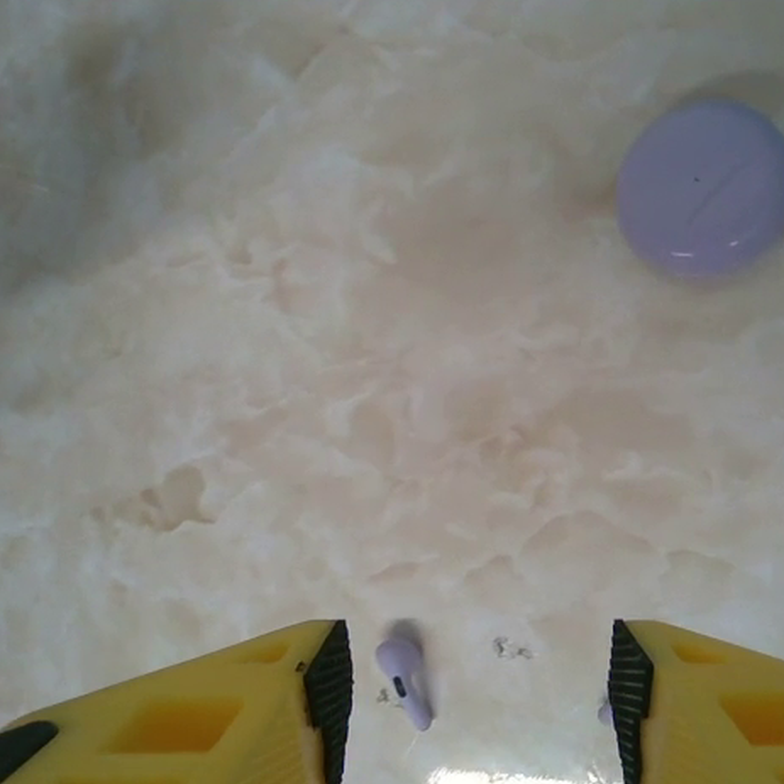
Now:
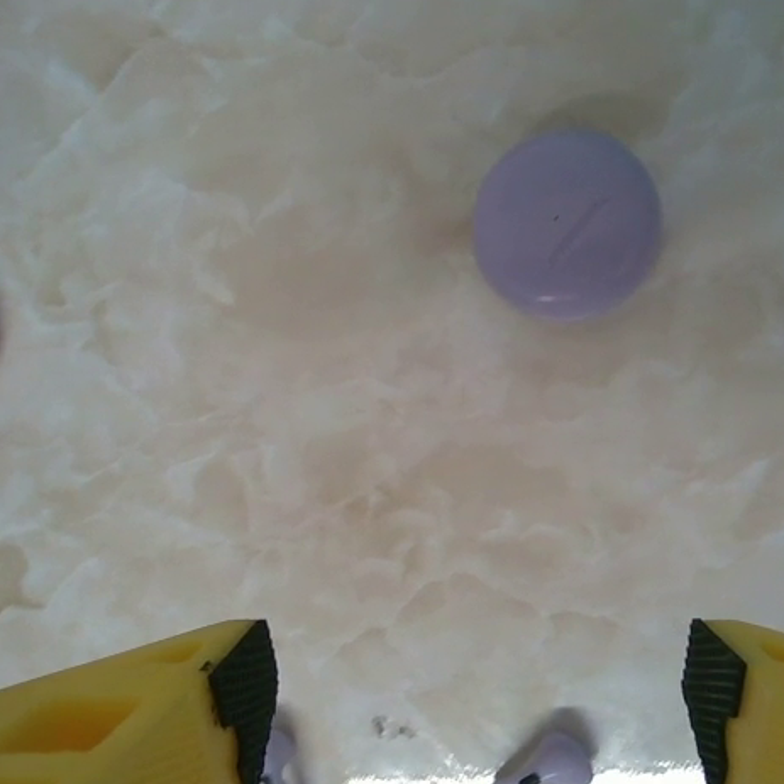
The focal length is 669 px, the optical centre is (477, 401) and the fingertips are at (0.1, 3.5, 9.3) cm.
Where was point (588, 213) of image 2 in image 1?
[726, 177]
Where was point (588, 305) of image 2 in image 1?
[721, 264]
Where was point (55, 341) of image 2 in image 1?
[240, 293]
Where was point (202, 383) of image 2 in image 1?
[362, 331]
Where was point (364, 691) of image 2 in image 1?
[489, 612]
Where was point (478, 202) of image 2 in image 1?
[621, 170]
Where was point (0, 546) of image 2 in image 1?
[183, 467]
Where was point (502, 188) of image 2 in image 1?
[646, 155]
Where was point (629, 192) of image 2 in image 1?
[767, 156]
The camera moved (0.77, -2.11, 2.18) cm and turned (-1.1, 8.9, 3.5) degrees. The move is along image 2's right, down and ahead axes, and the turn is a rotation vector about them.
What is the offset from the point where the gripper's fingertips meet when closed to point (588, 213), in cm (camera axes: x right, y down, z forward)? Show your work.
Match in image 1: (726, 177)
Lens distortion: small
Corrected for the turn = (726, 177) rotated by (1.1, -8.9, -3.5) degrees = (601, 161)
Disparity in y = 161 - 213 = -52 px
Pixels from centre = 161 - 401 = -240 px
Depth = (focal length * move down - pixels from centre * move ahead) / disparity = (669 * (-2.11) - (-240) * 2.18) / (-52) = (-1411.59 - (-523.2)) / (-52) = -888.39 / (-52) = 17.1 cm
Right of the camera = (x - centre x) * depth / focal length = (588 - 477) * 17.1 / 669 = 2.8 cm
Down from the camera = (y - centre y) * depth / focal length = (213 - 401) * 17.1 / 669 = -4.8 cm
Offset = (right, down, depth) - fingertips = (2.8, -4.8, 17.1) - (0.1, 3.5, 9.3) = (2.7, -8.3, 7.8) cm
Would closing now pinch that exact spot? no
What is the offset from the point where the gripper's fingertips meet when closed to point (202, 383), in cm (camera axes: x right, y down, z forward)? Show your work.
Match in image 1: (362, 331)
Lens distortion: small
Corrected for the turn = (362, 331) rotated by (1.1, -8.9, -3.5) degrees = (246, 326)
Disparity in y = 326 - 383 = -57 px
Pixels from centre = 326 - 401 = -75 px
Depth = (focal length * move down - pixels from centre * move ahead) / disparity = (669 * (-2.11) - (-75) * 2.18) / (-57) = (-1411.59 - (-163.5)) / (-57) = -1248.09 / (-57) = 21.9 cm
Right of the camera = (x - centre x) * depth / focal length = (202 - 477) * 21.9 / 669 = -9.0 cm
Down from the camera = (y - centre y) * depth / focal length = (383 - 401) * 21.9 / 669 = -0.6 cm
Offset = (right, down, depth) - fingertips = (-9.0, -0.6, 21.9) - (0.1, 3.5, 9.3) = (-9.1, -4.1, 12.6) cm
Would closing now pinch that exact spot? no
